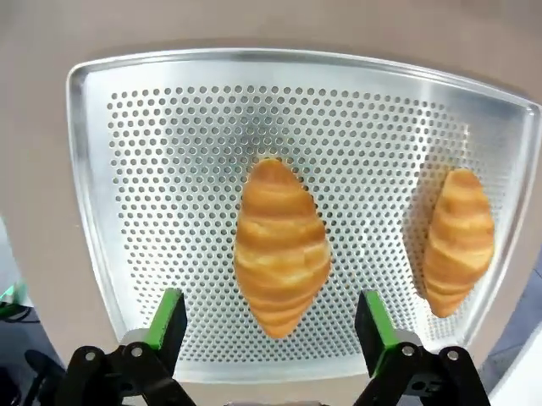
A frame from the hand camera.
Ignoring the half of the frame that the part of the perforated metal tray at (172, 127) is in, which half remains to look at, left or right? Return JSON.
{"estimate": "right"}
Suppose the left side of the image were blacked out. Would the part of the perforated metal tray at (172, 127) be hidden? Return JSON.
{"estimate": "yes"}
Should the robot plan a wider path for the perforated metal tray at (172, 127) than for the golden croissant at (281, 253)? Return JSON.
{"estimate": "yes"}
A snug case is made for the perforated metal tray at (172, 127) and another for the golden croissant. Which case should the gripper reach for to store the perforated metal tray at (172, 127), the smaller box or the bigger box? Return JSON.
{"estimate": "the bigger box"}
